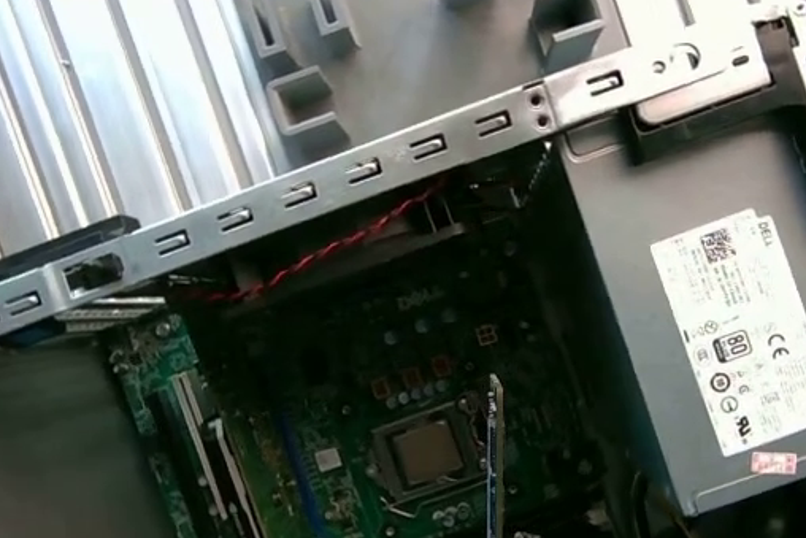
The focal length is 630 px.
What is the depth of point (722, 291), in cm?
21.4
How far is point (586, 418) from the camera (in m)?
0.36
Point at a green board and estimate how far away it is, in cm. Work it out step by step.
Position in the image: (321, 376)
Edges: (165, 501), (563, 371)
Size in pixels = sqrt((563 - 165)^2 + (501 - 371)^2) = 419 px
Actual size ≈ 24.3 cm
Distance from the camera = focal length * actual size / size in pixels = 630 * 24.3 / 419 = 36.5 cm
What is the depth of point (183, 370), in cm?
36.2
